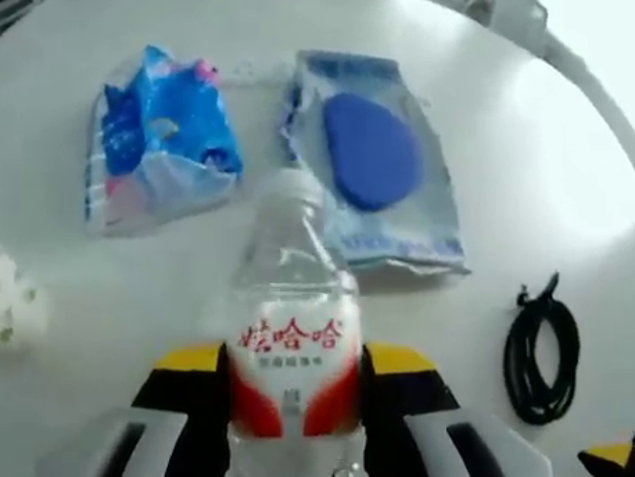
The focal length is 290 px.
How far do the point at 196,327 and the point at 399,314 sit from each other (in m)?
0.115

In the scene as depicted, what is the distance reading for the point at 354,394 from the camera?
0.091 metres

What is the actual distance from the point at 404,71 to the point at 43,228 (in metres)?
0.396

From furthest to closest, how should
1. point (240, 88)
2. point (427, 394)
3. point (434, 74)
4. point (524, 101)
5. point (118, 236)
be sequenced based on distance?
point (524, 101), point (434, 74), point (240, 88), point (118, 236), point (427, 394)

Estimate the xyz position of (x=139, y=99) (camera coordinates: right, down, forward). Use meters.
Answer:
(-0.114, -0.089, 0.149)

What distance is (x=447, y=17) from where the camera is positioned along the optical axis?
583mm

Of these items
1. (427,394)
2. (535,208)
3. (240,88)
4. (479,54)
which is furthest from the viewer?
(479,54)

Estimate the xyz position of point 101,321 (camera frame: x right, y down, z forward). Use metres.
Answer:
(-0.113, 0.047, 0.122)

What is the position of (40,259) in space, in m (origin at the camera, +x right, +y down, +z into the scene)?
(-0.169, 0.017, 0.121)

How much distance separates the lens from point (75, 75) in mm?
193

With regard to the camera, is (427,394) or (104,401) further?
(104,401)

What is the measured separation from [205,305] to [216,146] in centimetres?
9.7

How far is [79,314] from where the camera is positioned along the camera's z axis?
0.388 ft

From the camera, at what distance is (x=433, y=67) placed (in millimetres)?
346

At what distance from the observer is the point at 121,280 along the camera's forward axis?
135mm

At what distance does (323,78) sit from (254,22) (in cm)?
17.0

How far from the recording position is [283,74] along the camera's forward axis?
0.811ft

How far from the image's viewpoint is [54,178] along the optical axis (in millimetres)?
145

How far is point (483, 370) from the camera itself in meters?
0.162

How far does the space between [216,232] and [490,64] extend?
24.78 inches

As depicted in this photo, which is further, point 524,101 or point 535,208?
point 524,101

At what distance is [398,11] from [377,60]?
0.393 meters

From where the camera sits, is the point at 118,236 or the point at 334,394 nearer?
the point at 334,394
